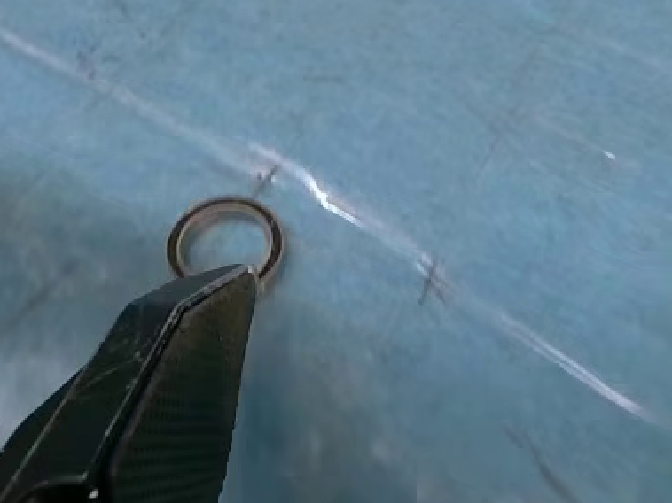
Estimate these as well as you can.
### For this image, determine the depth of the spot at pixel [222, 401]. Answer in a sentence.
From where the picture was taken, the spot at pixel [222, 401] is about 3.6 inches away.

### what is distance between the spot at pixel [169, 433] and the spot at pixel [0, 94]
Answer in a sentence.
The 3D distance between the spot at pixel [169, 433] and the spot at pixel [0, 94] comes to 4.2 inches.

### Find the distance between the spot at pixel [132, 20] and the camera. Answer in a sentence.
The spot at pixel [132, 20] has a depth from the camera of 6.4 inches.

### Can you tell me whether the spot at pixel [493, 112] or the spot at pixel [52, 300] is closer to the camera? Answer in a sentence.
From the camera's viewpoint, the closer of the spot at pixel [493, 112] and the spot at pixel [52, 300] is the spot at pixel [52, 300].

